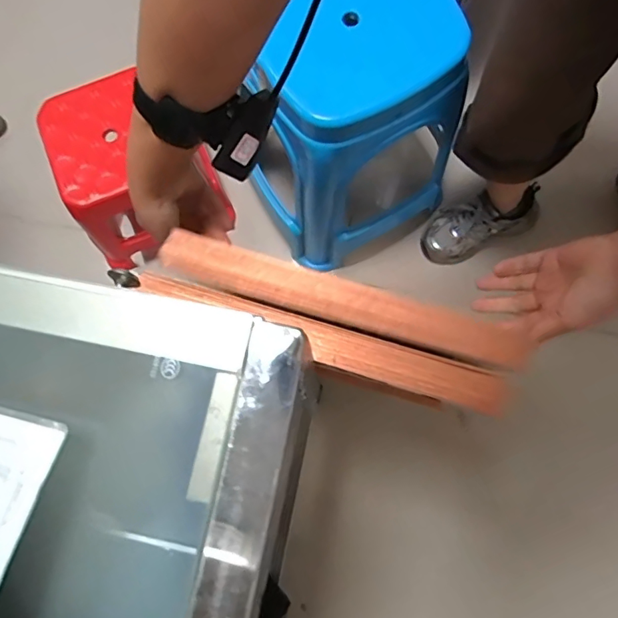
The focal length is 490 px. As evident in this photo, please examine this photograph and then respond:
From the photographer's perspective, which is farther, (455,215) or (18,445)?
(455,215)

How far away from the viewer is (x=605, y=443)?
1.36 metres

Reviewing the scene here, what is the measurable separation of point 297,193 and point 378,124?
0.675ft

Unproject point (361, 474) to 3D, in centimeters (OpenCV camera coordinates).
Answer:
(16.3, 51.6, 152.2)

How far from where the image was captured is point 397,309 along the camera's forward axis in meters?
0.43

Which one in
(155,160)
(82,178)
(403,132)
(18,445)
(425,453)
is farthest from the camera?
(425,453)

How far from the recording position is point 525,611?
1.32 meters

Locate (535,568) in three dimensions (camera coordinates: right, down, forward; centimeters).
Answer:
(65.3, 74.7, 140.5)

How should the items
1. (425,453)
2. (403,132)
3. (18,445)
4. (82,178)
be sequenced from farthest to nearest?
(425,453), (82,178), (403,132), (18,445)

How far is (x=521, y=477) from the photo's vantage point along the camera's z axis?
147.3 centimetres

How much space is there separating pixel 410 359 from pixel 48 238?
98.7cm

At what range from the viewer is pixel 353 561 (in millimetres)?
1432

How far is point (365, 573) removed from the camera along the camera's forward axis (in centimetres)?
142.7

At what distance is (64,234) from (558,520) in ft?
5.10

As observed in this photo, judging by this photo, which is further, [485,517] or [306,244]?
[485,517]

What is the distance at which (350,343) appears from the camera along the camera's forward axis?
1.398 ft

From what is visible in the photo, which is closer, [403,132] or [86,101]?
[403,132]

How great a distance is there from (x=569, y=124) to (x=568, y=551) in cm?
128.0

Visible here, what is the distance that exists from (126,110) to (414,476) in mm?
1284

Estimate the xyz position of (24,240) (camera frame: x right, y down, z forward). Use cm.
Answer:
(-63.4, -15.2, 108.8)

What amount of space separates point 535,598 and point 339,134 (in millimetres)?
1381

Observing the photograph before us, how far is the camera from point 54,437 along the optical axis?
0.24 metres

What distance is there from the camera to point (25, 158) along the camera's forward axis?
3.568ft
